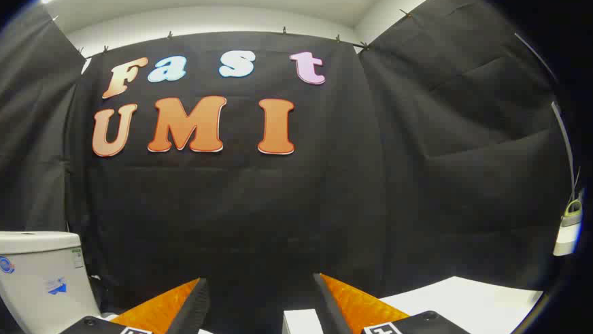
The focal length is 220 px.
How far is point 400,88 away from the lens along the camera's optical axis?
103.9 centimetres

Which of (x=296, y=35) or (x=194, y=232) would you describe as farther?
(x=296, y=35)

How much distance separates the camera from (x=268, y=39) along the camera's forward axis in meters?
1.229

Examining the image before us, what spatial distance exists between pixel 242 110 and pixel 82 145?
3.714 ft

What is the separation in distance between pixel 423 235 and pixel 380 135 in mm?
644

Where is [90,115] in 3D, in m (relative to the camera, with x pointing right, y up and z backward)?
(-1.388, 0.470, -0.959)

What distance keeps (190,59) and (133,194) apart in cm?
101.9

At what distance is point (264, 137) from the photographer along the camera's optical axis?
1.082 m

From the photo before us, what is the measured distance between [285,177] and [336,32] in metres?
1.354

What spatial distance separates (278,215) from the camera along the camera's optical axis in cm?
102.5

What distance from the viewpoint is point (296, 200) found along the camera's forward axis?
3.437 feet

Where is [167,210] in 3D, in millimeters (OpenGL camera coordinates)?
(-653, -248, -960)

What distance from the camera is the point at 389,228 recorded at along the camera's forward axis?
1066mm

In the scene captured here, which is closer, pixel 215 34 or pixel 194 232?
pixel 194 232

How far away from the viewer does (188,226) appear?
961 millimetres

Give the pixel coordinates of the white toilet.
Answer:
(43, 290)

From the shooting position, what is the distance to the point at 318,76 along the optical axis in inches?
47.16
